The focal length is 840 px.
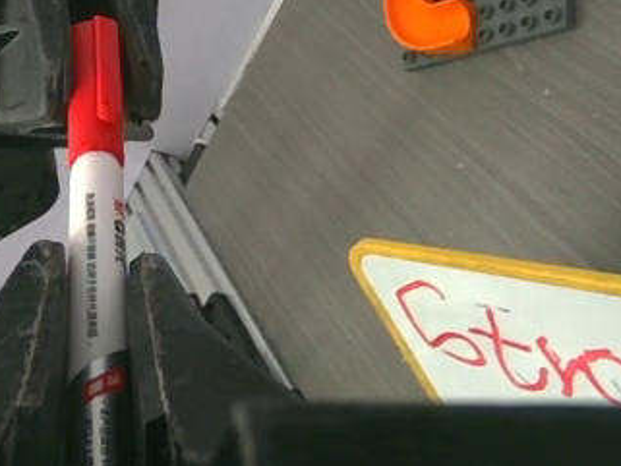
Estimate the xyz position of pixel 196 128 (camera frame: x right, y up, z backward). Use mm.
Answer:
(-124, 113, -901)

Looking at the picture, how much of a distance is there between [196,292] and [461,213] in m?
0.31

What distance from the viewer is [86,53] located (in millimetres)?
170

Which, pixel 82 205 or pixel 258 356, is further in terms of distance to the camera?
pixel 258 356

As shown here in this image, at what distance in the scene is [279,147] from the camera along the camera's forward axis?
2.412 ft

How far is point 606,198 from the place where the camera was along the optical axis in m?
0.50

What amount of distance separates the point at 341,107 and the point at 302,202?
83mm

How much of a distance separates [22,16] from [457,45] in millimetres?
420

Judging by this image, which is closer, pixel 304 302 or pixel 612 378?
pixel 612 378

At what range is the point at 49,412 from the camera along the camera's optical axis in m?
0.09

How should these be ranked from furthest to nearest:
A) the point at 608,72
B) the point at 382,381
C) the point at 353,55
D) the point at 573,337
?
1. the point at 353,55
2. the point at 382,381
3. the point at 608,72
4. the point at 573,337

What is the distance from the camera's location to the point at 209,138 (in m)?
0.82

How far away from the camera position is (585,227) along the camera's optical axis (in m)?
0.51

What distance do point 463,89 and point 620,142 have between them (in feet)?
0.39

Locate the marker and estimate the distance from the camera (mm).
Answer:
(91, 248), 139 mm

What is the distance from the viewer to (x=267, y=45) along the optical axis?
769mm

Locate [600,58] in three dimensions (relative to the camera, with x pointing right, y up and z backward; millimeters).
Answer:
(160, 100, -516)

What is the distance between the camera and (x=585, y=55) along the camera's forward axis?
1.717ft
